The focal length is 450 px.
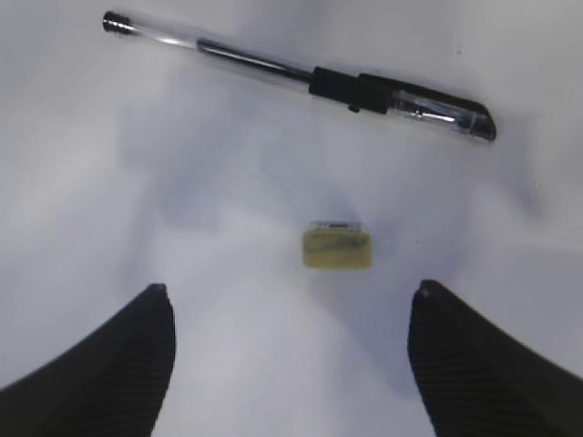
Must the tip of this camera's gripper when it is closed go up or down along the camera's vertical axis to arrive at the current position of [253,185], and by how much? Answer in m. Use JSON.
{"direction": "up", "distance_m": 0.032}

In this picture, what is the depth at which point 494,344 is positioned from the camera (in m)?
0.085

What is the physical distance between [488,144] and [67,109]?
0.169m

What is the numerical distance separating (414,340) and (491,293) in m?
0.070

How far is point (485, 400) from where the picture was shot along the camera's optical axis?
7.9 centimetres

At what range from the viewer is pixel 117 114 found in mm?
185

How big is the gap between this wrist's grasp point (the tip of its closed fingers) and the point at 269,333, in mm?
67

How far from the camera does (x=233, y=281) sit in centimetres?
18.2

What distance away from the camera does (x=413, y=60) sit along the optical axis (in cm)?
16.9

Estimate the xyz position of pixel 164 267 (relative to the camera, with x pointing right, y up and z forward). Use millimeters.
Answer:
(-53, -27, 186)

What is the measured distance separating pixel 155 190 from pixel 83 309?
0.197ft

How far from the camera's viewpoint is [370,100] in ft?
0.539

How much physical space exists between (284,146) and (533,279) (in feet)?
0.349

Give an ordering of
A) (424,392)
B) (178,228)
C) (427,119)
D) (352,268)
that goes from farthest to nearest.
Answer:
1. (178,228)
2. (427,119)
3. (352,268)
4. (424,392)

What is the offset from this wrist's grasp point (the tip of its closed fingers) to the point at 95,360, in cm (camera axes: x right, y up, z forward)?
(-3.4, -0.2, -4.2)

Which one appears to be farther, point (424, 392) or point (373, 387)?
point (373, 387)

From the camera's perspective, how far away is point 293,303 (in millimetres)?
180

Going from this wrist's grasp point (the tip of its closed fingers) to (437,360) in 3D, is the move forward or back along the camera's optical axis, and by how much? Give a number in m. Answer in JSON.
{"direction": "back", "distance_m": 0.020}

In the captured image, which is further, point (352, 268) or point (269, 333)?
point (269, 333)

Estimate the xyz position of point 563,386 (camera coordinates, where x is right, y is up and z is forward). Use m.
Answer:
(0.043, -0.029, 0.072)

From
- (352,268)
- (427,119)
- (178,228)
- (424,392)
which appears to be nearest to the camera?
(424,392)

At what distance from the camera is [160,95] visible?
0.597 ft

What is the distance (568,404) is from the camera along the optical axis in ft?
0.216

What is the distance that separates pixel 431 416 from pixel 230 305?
9.7cm

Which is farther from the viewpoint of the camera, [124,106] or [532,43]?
[124,106]

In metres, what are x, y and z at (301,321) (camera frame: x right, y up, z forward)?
(0.003, -0.048, 0.179)

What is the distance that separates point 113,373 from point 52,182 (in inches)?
5.29
